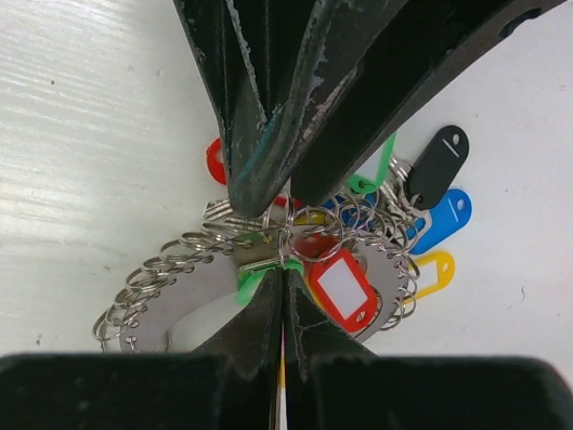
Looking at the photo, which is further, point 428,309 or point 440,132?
point 428,309

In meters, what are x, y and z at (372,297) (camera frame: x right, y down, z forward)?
(0.038, 0.037, 0.186)

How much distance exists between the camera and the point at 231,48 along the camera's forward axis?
0.108m

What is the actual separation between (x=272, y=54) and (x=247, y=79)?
1.4 centimetres

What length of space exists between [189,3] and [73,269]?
114mm

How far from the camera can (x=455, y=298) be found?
0.242 meters

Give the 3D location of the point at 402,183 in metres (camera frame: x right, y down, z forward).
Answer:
(0.057, -0.015, 0.208)

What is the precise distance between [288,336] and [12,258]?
0.421 ft

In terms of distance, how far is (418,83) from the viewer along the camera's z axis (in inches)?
3.97

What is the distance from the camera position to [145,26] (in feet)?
0.526

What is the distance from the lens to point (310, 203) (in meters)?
0.140

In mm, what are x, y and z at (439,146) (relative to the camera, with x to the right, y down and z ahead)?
(76, -34, 211)

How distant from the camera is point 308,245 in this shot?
0.174 meters

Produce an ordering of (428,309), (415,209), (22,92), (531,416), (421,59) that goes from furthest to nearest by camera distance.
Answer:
(428,309) → (415,209) → (22,92) → (421,59) → (531,416)

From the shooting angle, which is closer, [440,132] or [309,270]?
[309,270]

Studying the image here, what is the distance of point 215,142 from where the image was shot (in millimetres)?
176

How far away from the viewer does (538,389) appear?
0.032 meters

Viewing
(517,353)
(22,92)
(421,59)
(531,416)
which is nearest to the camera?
(531,416)

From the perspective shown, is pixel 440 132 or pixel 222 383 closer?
pixel 222 383

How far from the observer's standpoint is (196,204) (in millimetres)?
180

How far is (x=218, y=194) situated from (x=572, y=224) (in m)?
0.226

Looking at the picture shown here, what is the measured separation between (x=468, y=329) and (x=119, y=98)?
22.6 cm

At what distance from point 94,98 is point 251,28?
0.300 feet
